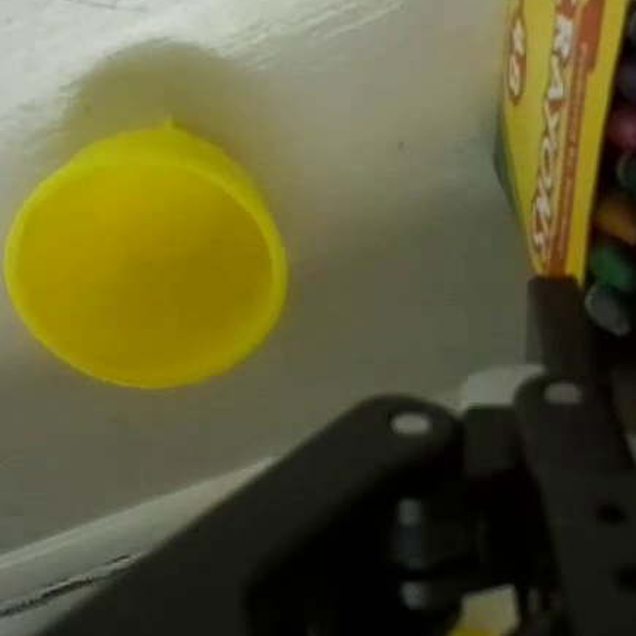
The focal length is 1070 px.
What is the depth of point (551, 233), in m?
0.21
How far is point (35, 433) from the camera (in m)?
0.30
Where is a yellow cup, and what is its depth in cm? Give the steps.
Position in the image: (145, 249)
Opposite edges: (47, 346), (252, 182)
Size in pixels = sqrt((252 - 47)^2 + (346 - 182)^2) = 263 px
Real size: about 6.1 cm
Distance from the camera = focal length * real size / size in pixels = 1070 * 6.1 / 263 = 24.8 cm
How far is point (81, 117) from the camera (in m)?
0.25
